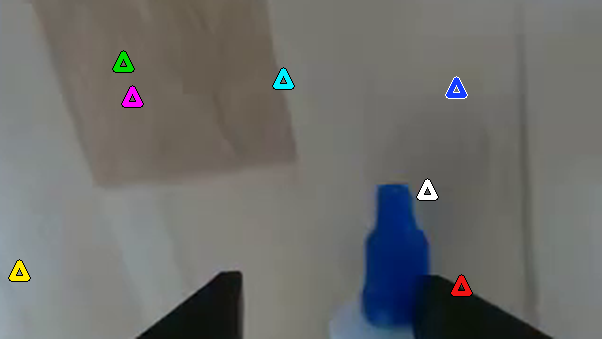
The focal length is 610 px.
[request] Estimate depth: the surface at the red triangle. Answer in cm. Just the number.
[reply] 13.5
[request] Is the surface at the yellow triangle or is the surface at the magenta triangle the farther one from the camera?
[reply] surface at the yellow triangle
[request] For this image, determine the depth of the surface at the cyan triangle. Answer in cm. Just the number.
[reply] 12.2
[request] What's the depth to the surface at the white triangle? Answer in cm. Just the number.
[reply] 12.7
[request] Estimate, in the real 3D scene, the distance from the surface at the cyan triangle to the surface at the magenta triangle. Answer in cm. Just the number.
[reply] 3.3
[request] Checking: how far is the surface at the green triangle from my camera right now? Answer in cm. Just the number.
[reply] 12.6
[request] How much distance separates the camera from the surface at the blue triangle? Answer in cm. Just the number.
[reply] 11.8
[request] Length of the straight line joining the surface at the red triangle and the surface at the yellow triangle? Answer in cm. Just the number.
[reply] 10.9
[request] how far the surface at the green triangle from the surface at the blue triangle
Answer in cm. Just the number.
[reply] 6.7
